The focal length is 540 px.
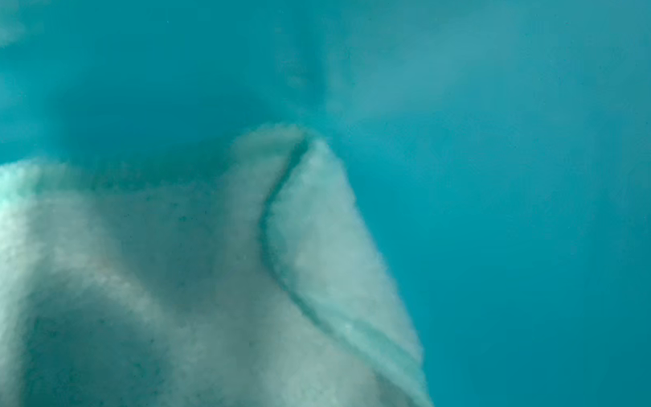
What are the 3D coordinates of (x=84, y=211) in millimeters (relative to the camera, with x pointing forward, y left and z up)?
(93, 44, -1)

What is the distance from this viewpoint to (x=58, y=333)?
88 mm

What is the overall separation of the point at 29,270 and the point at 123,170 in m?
0.024

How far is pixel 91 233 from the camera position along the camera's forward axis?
93 millimetres

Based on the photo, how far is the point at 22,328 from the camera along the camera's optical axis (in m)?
0.085

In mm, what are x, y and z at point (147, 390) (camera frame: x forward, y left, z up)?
(94, 32, -32)

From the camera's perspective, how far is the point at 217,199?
0.104 meters

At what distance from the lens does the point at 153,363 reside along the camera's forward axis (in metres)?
0.095

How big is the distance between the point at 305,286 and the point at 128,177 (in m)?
0.039

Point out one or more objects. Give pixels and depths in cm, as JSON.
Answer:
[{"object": "cloth", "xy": [152, 392], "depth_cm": 9.5}]

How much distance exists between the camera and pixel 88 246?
0.303ft

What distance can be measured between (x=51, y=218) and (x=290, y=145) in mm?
48

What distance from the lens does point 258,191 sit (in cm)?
10.7

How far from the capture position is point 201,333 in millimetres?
100

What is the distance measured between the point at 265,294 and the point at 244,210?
16 millimetres
